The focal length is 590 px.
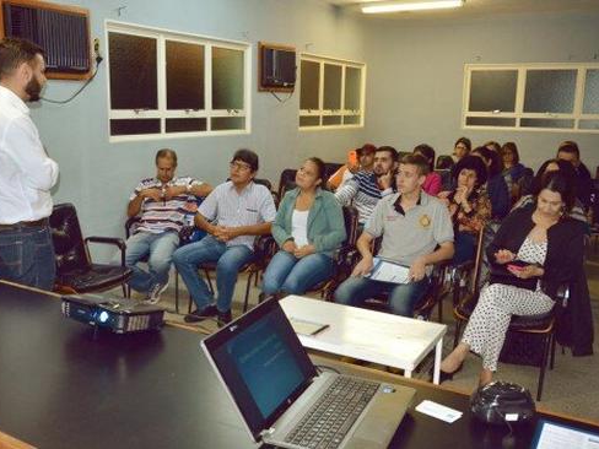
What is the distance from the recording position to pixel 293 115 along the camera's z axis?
23.7ft

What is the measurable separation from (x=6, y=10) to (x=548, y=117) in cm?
733

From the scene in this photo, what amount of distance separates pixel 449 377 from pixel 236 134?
3.68m

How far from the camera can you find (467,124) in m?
9.14

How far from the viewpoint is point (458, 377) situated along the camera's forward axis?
343 centimetres

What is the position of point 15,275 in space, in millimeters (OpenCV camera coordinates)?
(-1230, 221, 2497)

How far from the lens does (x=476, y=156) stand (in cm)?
497

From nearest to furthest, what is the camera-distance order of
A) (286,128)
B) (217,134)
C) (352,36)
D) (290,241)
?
(290,241) < (217,134) < (286,128) < (352,36)

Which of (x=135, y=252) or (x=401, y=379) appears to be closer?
(x=401, y=379)

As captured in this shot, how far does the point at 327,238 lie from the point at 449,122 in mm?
6055

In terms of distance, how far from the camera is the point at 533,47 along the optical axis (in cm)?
858

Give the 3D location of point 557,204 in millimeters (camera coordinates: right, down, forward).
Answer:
(1357, -107, 3211)

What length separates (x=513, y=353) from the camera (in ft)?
11.9

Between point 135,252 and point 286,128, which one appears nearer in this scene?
point 135,252

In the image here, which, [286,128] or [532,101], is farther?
[532,101]

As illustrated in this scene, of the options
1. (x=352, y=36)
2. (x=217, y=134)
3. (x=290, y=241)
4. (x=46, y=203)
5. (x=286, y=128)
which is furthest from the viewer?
(x=352, y=36)

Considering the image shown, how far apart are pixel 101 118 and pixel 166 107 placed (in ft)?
2.92

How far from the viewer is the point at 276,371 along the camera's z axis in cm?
133

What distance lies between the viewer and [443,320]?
4381 mm

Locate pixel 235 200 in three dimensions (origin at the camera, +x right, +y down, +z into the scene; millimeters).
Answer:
(-457, -169, 4171)

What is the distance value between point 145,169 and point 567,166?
3250 millimetres

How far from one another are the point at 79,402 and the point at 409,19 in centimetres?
874

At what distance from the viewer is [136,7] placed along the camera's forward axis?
4656 mm
